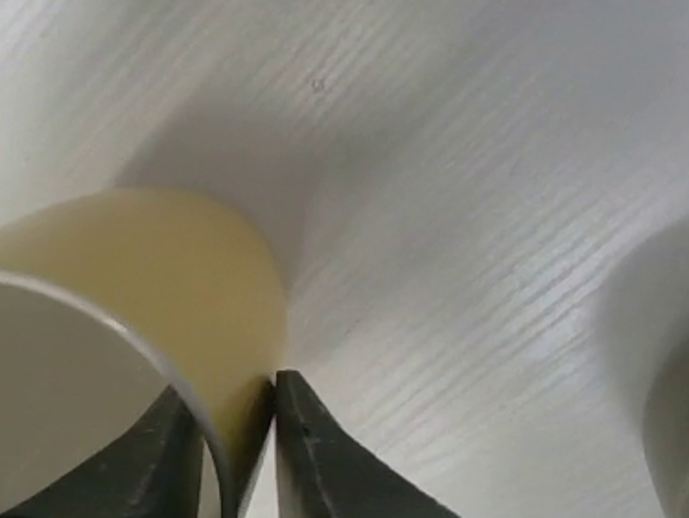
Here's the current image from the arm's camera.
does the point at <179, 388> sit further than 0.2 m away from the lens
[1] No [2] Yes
[1]
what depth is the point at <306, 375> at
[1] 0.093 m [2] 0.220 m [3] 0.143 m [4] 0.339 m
[2]
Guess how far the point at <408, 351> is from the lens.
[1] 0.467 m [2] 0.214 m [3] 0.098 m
[2]
